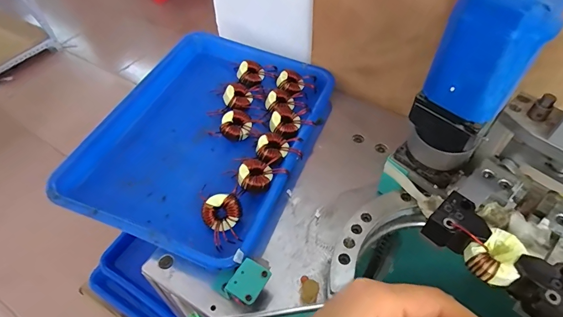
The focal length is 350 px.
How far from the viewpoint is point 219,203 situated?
0.382m

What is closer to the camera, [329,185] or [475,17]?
[475,17]

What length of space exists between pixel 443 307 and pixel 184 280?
0.255 metres

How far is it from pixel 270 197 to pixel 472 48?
0.237 meters

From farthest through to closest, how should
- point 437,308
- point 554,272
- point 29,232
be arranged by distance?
point 29,232 → point 554,272 → point 437,308

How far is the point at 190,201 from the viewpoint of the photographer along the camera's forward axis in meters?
0.423

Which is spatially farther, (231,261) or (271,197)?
(271,197)

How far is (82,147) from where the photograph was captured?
437mm

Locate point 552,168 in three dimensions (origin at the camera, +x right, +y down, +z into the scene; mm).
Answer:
(240, 9, 313)

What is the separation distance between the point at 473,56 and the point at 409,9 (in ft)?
0.734

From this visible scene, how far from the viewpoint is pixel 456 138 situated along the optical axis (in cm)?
30.9

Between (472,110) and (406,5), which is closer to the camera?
(472,110)

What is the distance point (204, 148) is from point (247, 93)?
0.104 meters

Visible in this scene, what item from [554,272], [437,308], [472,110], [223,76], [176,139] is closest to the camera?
[437,308]

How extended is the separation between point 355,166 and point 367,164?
16 mm

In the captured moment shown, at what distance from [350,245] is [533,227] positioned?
152mm

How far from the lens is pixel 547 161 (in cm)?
31.3

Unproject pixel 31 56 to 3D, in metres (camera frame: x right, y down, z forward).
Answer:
(-1.608, -0.653, 2.276)

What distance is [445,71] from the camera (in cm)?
28.2

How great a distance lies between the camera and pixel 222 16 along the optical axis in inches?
25.00

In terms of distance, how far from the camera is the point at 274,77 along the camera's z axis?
21.35 inches

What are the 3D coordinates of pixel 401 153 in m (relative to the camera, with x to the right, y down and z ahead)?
(0.126, -0.005, 0.370)

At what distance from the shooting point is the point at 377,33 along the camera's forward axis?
0.490m
